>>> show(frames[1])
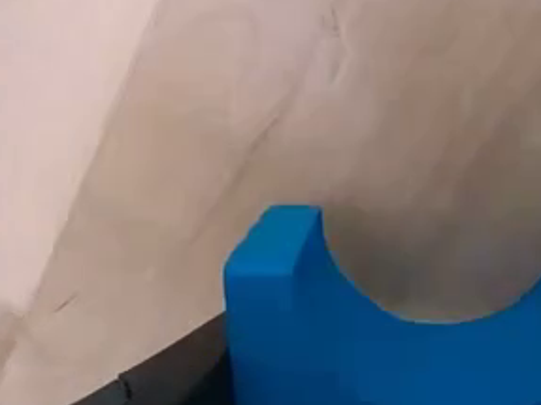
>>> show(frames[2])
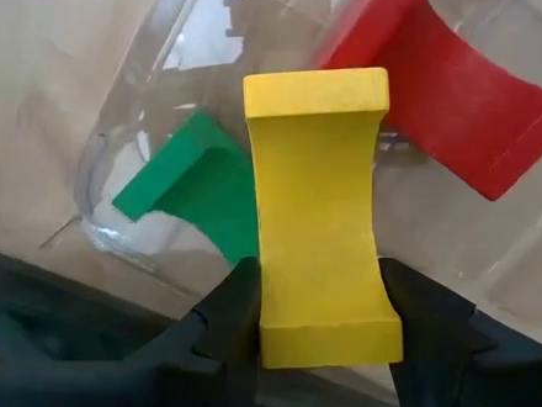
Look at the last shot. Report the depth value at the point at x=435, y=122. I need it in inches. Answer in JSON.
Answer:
{"result_in": 4.1}
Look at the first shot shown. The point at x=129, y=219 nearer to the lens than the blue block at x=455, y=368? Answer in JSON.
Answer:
{"result": false}
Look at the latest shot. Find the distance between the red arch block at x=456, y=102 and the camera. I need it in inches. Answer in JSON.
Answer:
{"result_in": 4.0}
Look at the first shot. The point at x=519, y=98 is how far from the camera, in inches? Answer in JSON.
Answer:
{"result_in": 4.0}
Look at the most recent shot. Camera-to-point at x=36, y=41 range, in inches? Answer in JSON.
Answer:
{"result_in": 5.0}
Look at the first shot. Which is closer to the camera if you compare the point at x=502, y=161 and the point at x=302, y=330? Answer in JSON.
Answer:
{"result": "point at x=302, y=330"}
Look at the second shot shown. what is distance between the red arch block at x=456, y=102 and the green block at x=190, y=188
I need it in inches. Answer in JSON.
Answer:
{"result_in": 3.2}
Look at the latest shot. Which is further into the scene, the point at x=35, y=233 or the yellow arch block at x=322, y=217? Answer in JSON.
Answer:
{"result": "point at x=35, y=233"}
